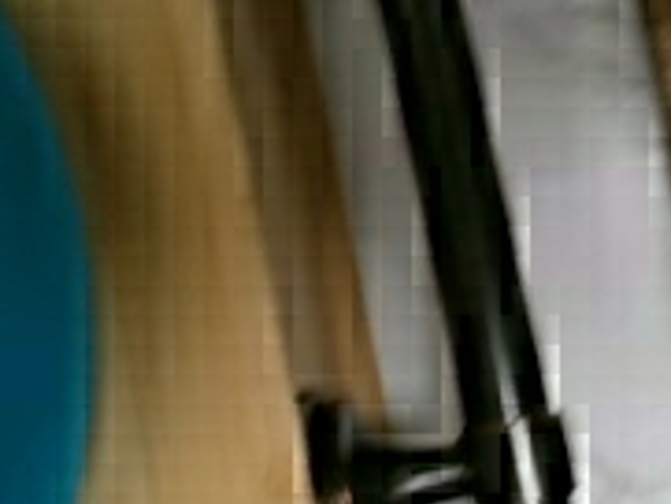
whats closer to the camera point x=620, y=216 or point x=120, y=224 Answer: Point x=120, y=224
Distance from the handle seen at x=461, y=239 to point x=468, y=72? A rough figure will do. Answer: 4 cm
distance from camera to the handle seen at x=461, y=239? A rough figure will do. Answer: 27 cm
